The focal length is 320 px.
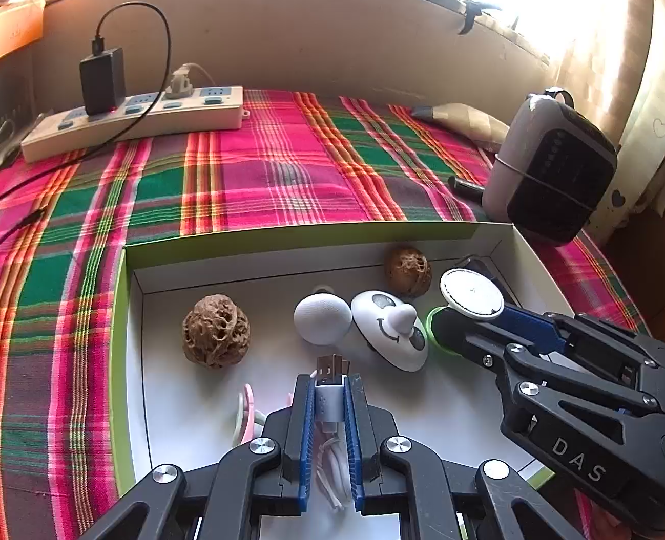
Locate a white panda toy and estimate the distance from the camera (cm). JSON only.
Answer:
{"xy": [389, 329], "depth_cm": 13.3}

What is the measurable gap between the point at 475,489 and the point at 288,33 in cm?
52.4

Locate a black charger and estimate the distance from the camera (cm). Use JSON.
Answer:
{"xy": [102, 82], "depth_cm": 20.7}

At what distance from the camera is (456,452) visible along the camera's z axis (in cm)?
12.3

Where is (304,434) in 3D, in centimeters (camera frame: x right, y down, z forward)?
(-0.8, 4.6, 8.1)

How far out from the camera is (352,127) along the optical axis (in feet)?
1.104

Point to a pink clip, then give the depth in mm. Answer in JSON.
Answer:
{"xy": [245, 413], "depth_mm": 114}

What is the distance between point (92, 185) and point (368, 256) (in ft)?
0.723

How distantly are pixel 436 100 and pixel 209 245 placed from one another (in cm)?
53.3

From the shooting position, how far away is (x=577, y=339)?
0.403ft

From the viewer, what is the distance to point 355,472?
0.221 ft

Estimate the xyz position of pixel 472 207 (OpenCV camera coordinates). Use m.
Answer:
(0.130, -0.061, 0.272)

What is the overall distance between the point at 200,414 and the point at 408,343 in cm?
9.5

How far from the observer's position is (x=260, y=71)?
0.405m

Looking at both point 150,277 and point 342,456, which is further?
point 150,277

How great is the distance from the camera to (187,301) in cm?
14.4

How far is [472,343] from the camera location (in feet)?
0.395

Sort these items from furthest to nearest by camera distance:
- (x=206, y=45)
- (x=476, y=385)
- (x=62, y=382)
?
(x=206, y=45)
(x=476, y=385)
(x=62, y=382)

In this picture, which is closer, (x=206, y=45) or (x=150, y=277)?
(x=150, y=277)

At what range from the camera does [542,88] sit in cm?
48.1

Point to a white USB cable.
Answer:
(330, 395)
